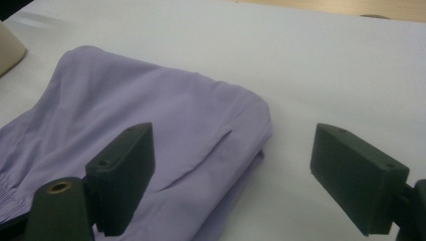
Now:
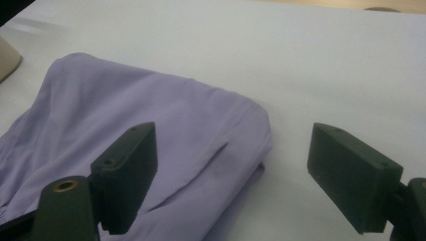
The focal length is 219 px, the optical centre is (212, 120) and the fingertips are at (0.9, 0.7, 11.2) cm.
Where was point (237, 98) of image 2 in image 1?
[240, 91]
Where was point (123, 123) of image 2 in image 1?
[129, 113]
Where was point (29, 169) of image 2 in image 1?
[39, 154]
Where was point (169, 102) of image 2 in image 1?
[174, 95]
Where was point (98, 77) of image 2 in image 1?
[107, 69]
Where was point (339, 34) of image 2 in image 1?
[336, 38]
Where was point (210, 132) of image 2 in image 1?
[213, 122]
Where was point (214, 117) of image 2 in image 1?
[217, 109]
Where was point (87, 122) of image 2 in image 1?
[96, 111]
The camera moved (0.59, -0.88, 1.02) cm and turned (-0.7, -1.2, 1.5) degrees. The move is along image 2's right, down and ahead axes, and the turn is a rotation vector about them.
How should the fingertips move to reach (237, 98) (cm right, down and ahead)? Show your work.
Match in image 1: (240, 91)
Lens distortion: small
Corrected for the turn = (240, 91) rotated by (0.7, 1.2, -1.5) degrees = (244, 87)
Parallax in y = 87 - 98 = -11 px
Pixels from centre = 87 - 120 = -33 px
Depth = (focal length · move down - pixels from centre · move ahead) / parallax = (219 · (-0.88) - (-33) · 1.02) / (-11) = (-192.72 - (-33.66)) / (-11) = -159.06 / (-11) = 14.5 cm
Right of the camera = (x - centre x) · depth / focal length = (237 - 212) · 14.5 / 219 = 1.7 cm
Down from the camera = (y - centre y) · depth / focal length = (98 - 120) · 14.5 / 219 = -1.5 cm
Offset = (right, down, depth) - fingertips = (1.7, -1.5, 14.5) - (0.9, 0.7, 11.2) = (0.8, -2.2, 3.3) cm
Between the fingers? no
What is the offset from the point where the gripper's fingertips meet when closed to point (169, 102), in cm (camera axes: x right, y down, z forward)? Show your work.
Match in image 1: (174, 95)
Lens distortion: small
Corrected for the turn = (174, 95) rotated by (0.7, 1.2, -1.5) degrees = (178, 93)
Parallax in x = 178 - 169 = 9 px, too small to triangulate
Depth by eye ≈ 17.9 cm
Right of the camera = (x - centre x) · depth / focal length = (169 - 212) · 17.9 / 219 = -3.5 cm
Down from the camera = (y - centre y) · depth / focal length = (102 - 120) · 17.9 / 219 = -1.5 cm
Offset = (right, down, depth) - fingertips = (-3.5, -1.5, 17.9) - (0.9, 0.7, 11.2) = (-4.4, -2.2, 6.7) cm
Between the fingers? no
